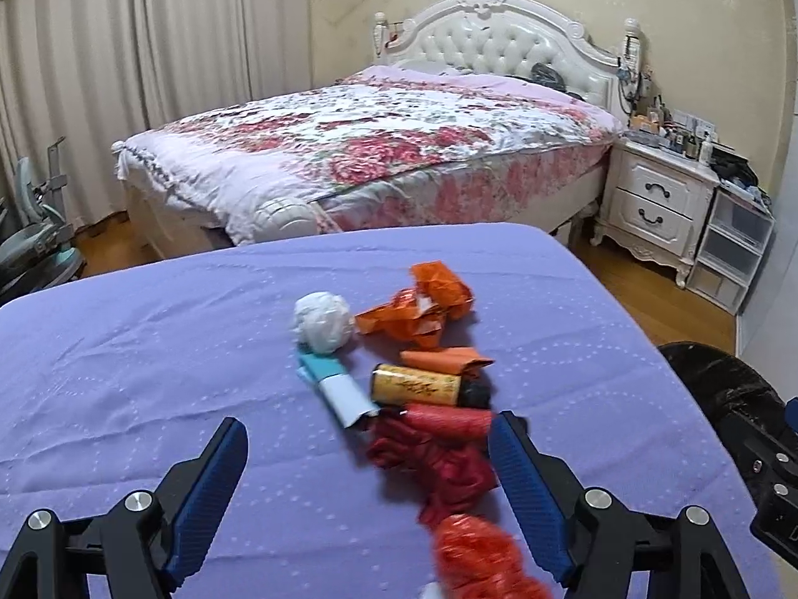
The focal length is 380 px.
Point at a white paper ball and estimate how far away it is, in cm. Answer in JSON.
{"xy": [325, 323], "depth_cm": 24.8}
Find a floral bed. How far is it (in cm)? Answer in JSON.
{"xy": [374, 148], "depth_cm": 66.0}
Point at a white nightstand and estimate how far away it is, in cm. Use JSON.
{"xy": [655, 198], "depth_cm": 125.0}
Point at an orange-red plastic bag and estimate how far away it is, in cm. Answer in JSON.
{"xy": [493, 598], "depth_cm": 10.6}
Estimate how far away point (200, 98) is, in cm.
218.6
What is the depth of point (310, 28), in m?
2.414
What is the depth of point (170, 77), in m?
1.941
